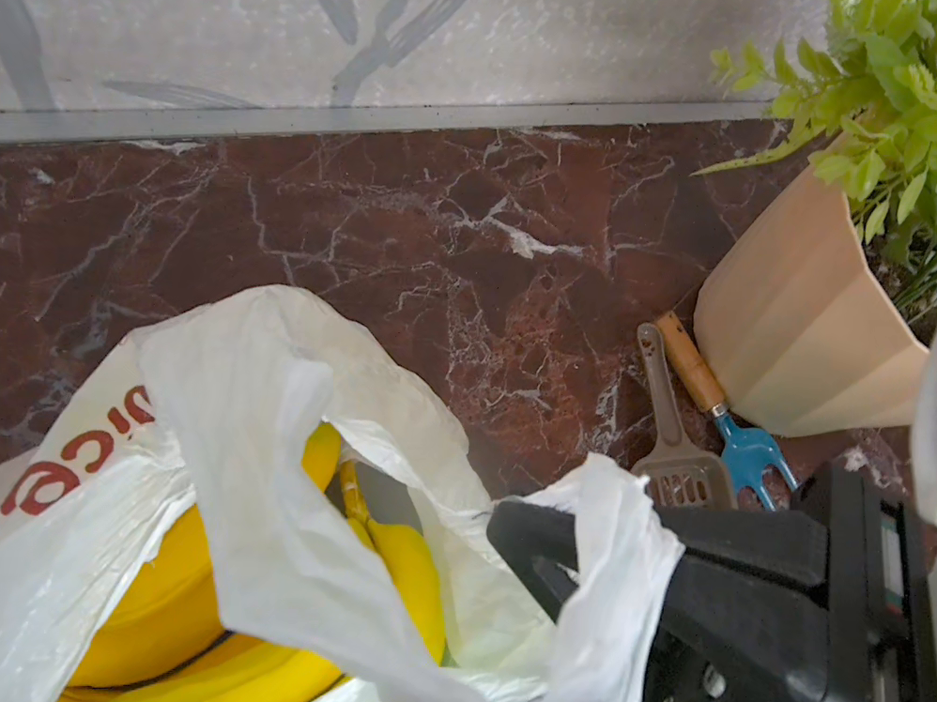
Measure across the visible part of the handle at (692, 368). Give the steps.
Real size ≈ 8.7 cm
Edge pixels: (661, 317), (720, 415)
Apparent size = √((720 − 661)² + (415 − 317)²) = 114 px
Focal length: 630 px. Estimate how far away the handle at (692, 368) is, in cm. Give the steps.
Depth = focal length × real size / apparent size = 630 × 8.7 / 114 = 48.1 cm
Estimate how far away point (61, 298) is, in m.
0.39
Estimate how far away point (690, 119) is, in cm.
61.5
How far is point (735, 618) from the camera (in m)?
0.14
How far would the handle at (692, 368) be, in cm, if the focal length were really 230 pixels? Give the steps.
Depth = focal length × real size / apparent size = 230 × 8.7 / 114 = 17.6 cm
